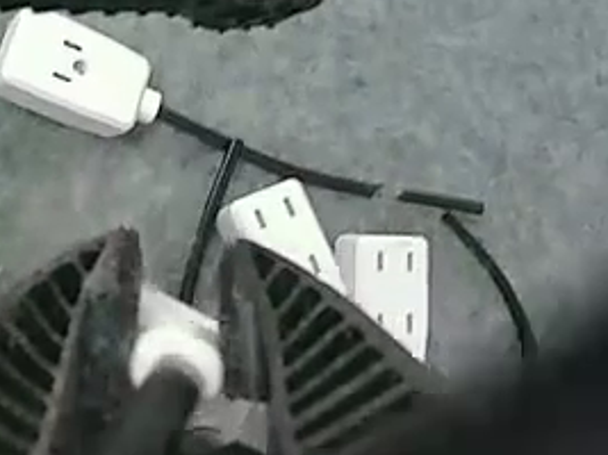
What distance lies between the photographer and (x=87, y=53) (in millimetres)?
335

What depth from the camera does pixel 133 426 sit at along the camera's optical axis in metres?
0.106

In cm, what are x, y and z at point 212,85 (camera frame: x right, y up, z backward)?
(-3.3, 5.2, -37.4)

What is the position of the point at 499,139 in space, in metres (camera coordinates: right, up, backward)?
(0.080, 0.036, -0.423)

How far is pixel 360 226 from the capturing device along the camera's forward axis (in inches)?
15.32

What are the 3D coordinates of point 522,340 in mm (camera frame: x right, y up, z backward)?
(84, -43, -410)

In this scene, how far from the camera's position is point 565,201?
431 mm

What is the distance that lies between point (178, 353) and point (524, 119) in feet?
1.112

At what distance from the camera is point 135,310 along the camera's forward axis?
0.382 ft

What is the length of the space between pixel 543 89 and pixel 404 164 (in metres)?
0.079

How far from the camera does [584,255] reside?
0.430 m

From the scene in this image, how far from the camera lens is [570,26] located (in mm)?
450

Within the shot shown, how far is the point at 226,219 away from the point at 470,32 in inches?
5.52

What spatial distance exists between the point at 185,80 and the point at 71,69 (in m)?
0.051

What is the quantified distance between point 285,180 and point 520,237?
10.3 cm

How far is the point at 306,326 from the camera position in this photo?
111mm

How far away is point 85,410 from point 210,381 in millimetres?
15

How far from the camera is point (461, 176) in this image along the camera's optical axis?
1.352 ft
